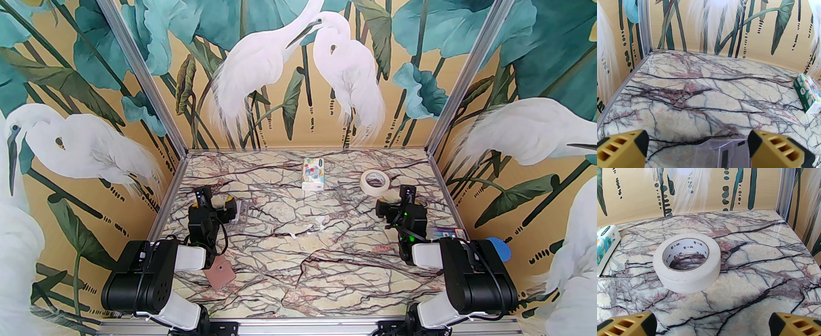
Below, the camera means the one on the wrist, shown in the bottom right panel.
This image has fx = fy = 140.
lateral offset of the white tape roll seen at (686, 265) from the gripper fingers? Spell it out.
two inches to the left

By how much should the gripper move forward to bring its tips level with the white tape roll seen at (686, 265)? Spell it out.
six inches

